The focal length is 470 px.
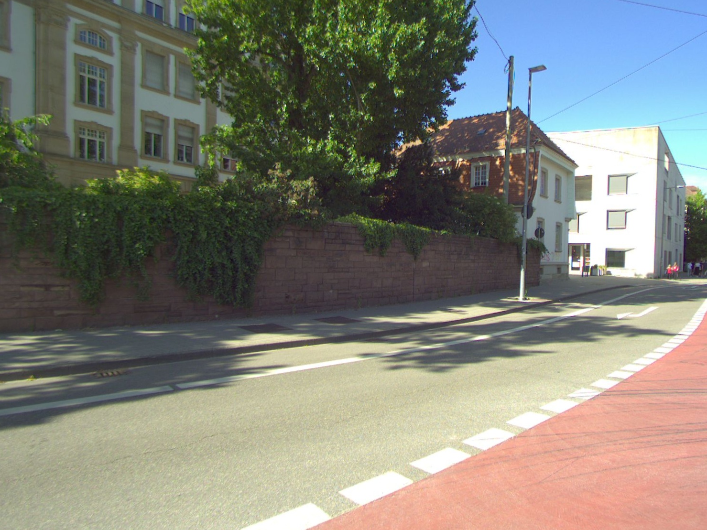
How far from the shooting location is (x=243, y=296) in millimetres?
11164

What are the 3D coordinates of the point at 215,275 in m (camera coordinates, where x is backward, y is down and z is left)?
(-10.72, 0.23, 3.02)

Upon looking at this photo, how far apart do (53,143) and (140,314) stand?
22.1m

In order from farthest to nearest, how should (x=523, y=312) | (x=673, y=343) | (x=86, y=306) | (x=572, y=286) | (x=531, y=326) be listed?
(x=572, y=286) → (x=523, y=312) → (x=531, y=326) → (x=86, y=306) → (x=673, y=343)

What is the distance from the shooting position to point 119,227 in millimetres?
9720

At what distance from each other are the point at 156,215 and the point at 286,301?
145 inches

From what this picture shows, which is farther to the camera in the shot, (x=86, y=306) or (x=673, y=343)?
(x=86, y=306)

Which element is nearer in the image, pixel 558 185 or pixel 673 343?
pixel 673 343

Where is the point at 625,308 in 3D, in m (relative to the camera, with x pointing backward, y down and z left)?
(-15.15, 1.40, -8.99)

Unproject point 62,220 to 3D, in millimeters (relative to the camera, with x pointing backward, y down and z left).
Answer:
(-9182, -796, 5380)

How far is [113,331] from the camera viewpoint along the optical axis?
9.16 metres

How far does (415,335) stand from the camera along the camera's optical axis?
10281 mm

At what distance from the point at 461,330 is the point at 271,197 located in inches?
215

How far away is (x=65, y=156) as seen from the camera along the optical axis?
27.5 m

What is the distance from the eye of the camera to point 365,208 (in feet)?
55.4

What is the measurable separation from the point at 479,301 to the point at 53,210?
12.4 meters

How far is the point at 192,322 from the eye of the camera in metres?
10.4

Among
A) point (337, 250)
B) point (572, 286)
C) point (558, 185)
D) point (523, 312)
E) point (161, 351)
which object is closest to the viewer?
point (161, 351)

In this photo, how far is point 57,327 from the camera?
9288 mm

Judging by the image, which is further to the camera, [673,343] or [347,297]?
[347,297]

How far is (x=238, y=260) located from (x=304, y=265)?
2069mm

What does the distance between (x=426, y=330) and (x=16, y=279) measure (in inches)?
320

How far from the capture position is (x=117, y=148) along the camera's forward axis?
97.9ft
